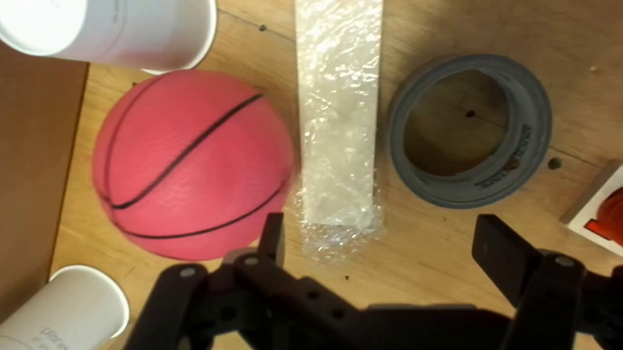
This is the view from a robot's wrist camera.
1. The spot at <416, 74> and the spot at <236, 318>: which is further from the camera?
The spot at <416, 74>
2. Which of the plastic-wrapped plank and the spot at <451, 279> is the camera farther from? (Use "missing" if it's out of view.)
The spot at <451, 279>
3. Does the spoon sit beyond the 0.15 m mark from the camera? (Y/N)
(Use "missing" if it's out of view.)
missing
